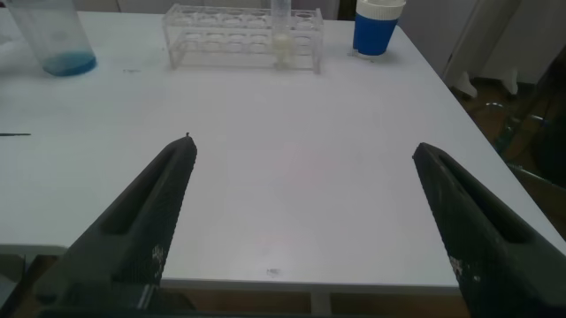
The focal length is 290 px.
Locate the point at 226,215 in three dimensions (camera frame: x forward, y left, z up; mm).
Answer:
(266, 50, -49)

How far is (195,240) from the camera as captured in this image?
246 millimetres

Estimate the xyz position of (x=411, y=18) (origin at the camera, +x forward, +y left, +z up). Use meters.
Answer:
(1.433, -0.659, 0.721)

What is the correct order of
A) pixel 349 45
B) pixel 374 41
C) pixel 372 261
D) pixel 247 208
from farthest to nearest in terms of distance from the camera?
pixel 349 45 → pixel 374 41 → pixel 247 208 → pixel 372 261

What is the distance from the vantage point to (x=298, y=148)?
1.097 ft

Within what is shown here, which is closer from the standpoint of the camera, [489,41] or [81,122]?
[81,122]

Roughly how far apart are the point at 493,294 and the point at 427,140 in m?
0.31

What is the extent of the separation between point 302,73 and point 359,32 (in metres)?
0.13

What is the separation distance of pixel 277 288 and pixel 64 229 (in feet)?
0.64

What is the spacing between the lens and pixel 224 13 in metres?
0.46

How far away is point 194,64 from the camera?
469 mm

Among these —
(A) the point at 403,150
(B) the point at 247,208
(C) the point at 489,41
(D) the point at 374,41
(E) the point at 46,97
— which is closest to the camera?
(B) the point at 247,208

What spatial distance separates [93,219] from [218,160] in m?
0.13

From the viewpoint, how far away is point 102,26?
1.870 ft

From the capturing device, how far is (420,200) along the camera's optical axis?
0.934ft

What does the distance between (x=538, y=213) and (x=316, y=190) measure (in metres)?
0.22

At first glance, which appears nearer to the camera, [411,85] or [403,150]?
[403,150]

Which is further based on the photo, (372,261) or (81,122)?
(81,122)

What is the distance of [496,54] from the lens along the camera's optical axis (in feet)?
5.58

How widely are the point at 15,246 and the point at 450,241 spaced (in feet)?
1.05

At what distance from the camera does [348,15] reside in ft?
4.01

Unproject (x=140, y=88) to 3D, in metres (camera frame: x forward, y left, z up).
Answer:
(0.415, 0.204, 0.107)

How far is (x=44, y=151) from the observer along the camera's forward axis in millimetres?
319
